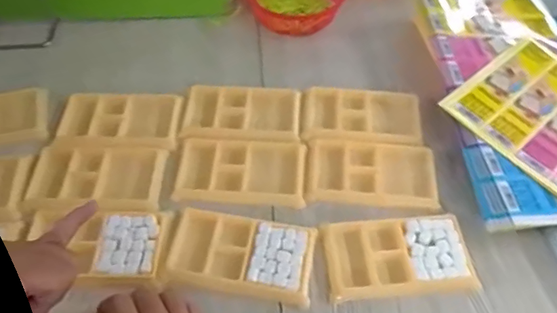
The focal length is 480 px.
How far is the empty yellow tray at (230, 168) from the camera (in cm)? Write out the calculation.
Edge pixels: (178, 168), (304, 176)
Actual size ≈ 13.4 cm
Apparent size = √((304 - 178)² + (176 - 168)²) = 126 px
Depth = focal length · actual size / apparent size = 480 · 13.4 / 126 = 51.0 cm
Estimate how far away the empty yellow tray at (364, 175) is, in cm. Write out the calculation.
Edge pixels: (306, 169), (436, 180)
Actual size ≈ 13.9 cm
Apparent size = √((436 - 306)² + (180 - 169)²) = 130 px
Depth = focal length · actual size / apparent size = 480 · 13.9 / 130 = 51.3 cm
